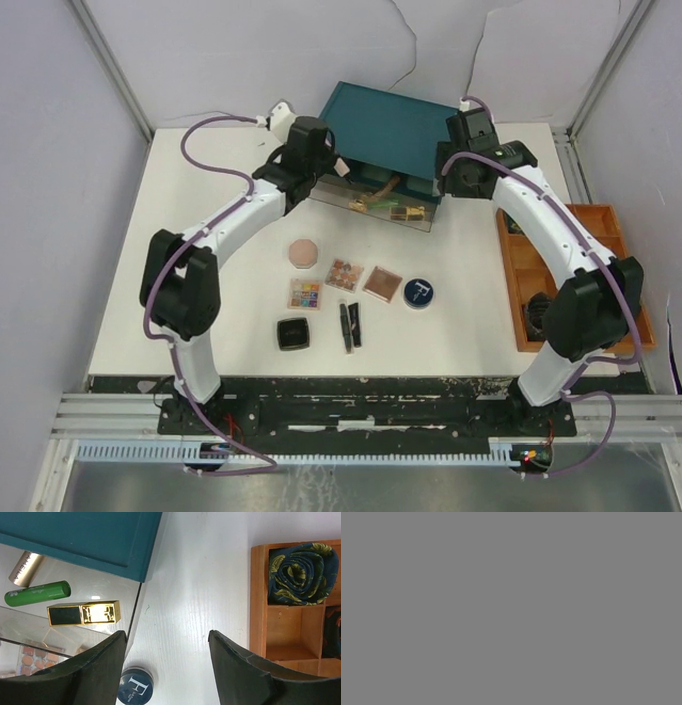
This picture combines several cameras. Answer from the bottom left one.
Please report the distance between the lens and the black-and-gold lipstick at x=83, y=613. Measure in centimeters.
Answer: 21.8 centimetres
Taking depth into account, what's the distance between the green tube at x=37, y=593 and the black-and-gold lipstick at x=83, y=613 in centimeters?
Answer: 5.5 centimetres
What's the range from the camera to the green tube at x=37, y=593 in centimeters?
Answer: 21.7 centimetres
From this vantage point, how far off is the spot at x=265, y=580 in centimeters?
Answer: 27.9 centimetres
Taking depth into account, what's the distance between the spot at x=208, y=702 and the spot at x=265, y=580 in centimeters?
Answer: 23.7 centimetres
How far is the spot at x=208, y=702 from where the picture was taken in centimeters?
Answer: 36.8 centimetres
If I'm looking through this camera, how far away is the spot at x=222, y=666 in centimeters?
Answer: 11.2 centimetres
